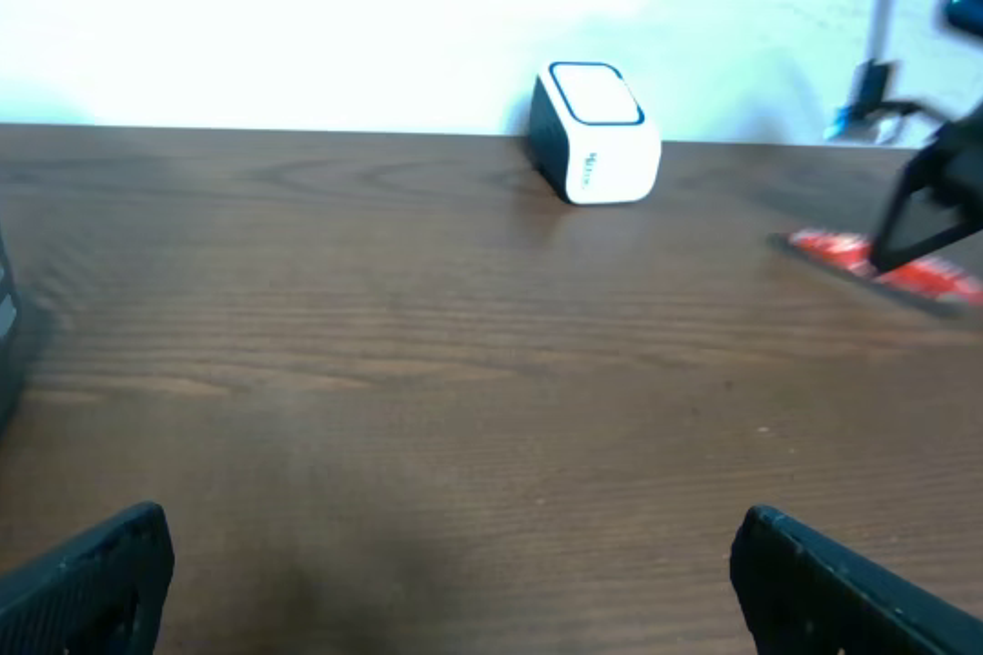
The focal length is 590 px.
**Question:** Estimate the white barcode scanner's real width, not how big it looks in the image.
**Answer:** 118 millimeters

**Question:** Tell me the distance from the camera to the white barcode scanner.
**Answer:** 481 millimeters

